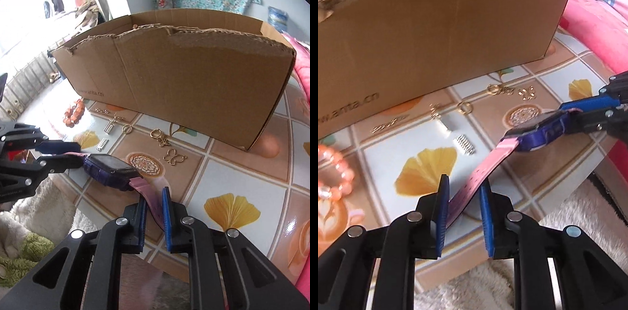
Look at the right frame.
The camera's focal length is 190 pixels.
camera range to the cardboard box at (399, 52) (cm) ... 11.2
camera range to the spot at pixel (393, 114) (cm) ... 15.4
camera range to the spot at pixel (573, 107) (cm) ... 15.4
